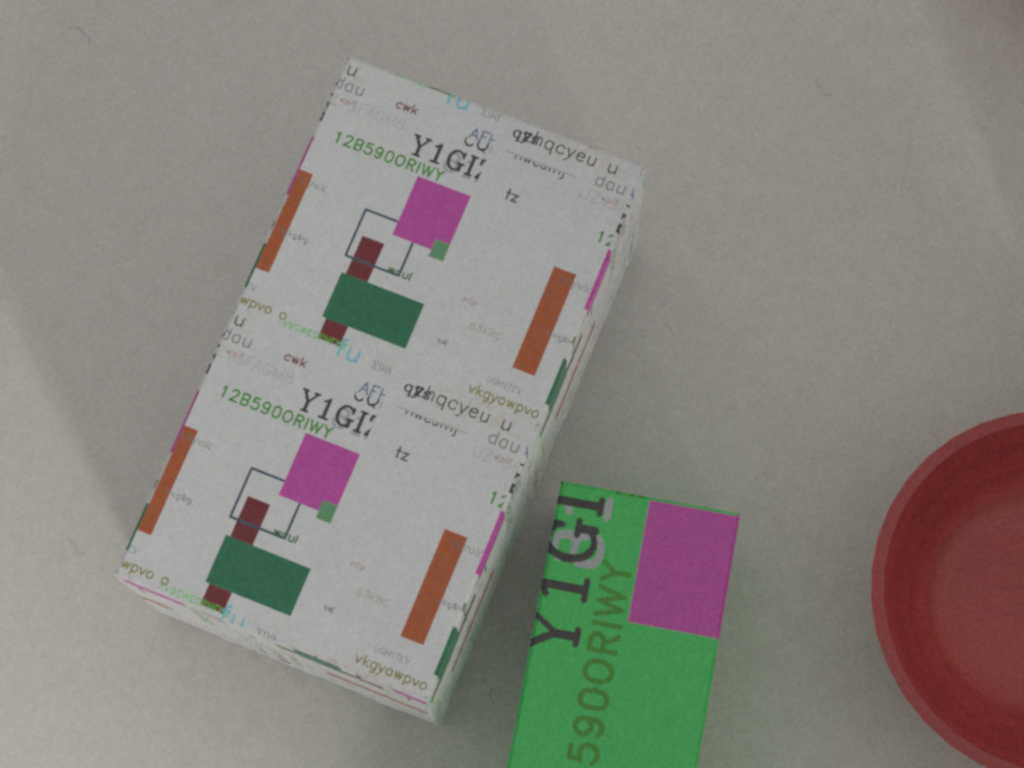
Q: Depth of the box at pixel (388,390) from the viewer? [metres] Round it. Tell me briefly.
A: Maybe 0.47 m.
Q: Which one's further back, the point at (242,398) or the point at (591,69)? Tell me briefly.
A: The point at (591,69) is deeper.
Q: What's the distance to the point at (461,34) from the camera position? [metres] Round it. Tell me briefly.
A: Somewhere near 0.56 m.
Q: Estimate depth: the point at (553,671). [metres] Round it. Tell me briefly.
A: 0.48 m, roughly.
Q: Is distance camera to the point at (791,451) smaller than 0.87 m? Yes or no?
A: yes
